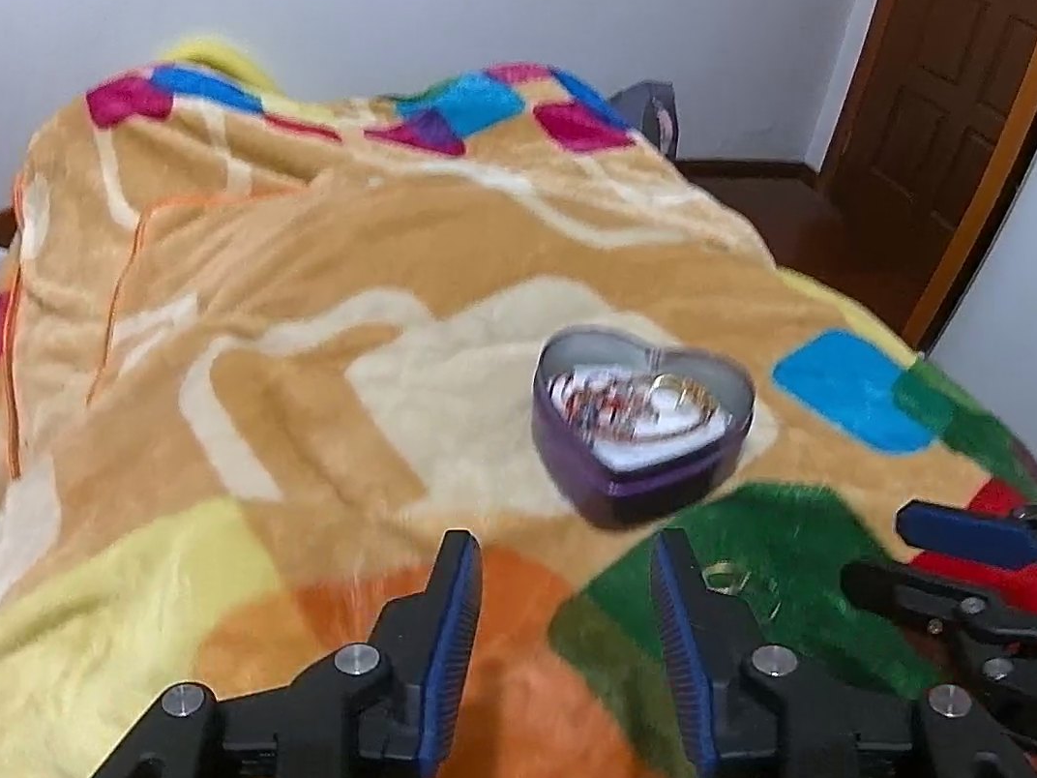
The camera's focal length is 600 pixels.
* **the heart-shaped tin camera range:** 0.254 m
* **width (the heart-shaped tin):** 0.091 m
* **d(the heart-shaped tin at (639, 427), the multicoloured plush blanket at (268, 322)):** 0.201 m
